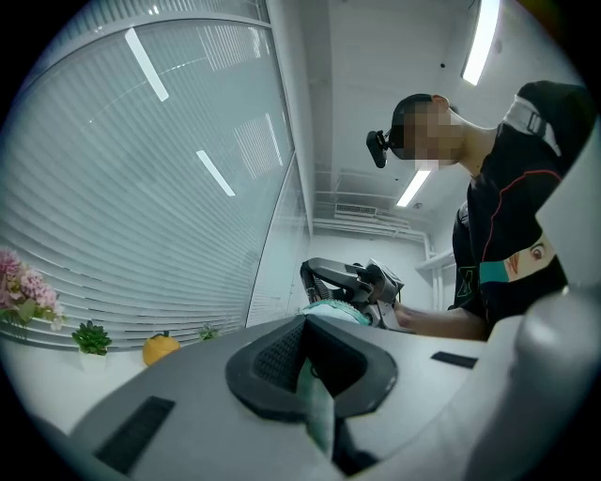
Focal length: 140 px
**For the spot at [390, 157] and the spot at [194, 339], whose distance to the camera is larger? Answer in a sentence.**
The spot at [390, 157] is the more distant one.

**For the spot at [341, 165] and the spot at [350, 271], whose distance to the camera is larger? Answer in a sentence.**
The spot at [341, 165] is the more distant one.

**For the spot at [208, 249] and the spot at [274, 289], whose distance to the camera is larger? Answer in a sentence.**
The spot at [274, 289] is the more distant one.

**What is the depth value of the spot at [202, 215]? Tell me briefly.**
Depth: 424 mm.

